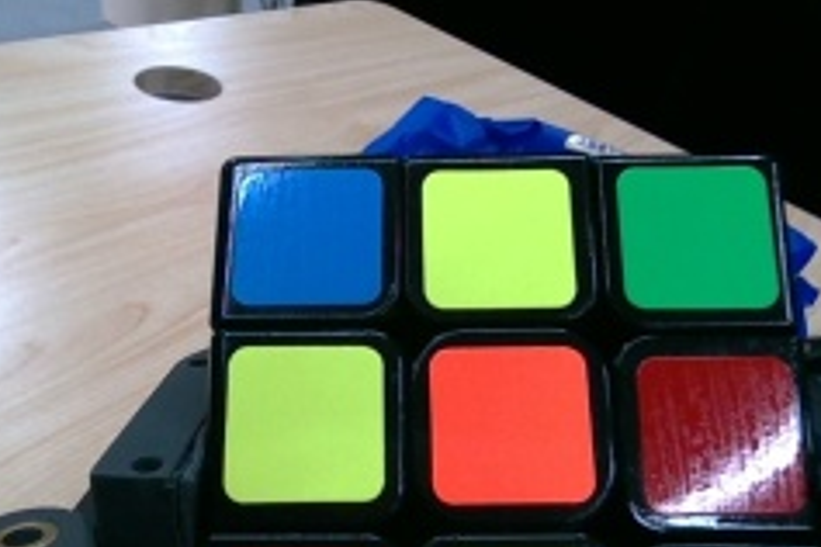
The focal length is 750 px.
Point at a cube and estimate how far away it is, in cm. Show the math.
Location: (517, 444)
Opposite edges: (195, 456), (808, 456)
Span in the image = 808 − 195 = 613 px
True span ≈ 6.3 cm
Distance = focal length × true span / span in the image = 750 × 6.3 / 613 = 7.7 cm
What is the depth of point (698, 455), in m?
0.08
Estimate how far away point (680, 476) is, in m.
0.08
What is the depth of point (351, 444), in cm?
7.8
